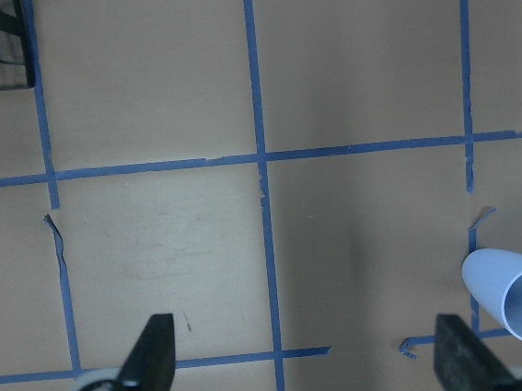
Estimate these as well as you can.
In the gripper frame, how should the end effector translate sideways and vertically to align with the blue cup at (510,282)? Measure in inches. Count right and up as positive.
[8, -3]

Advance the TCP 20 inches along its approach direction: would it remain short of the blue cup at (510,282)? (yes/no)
No

